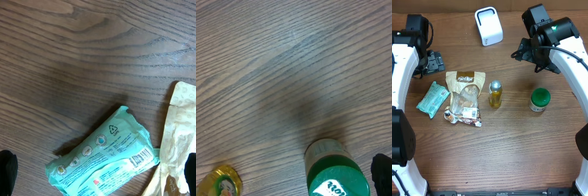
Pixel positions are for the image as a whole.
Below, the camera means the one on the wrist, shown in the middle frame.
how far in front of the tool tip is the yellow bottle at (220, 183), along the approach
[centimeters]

9.4

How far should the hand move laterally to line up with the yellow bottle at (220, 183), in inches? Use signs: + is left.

3.6

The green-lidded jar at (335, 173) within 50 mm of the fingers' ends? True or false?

false

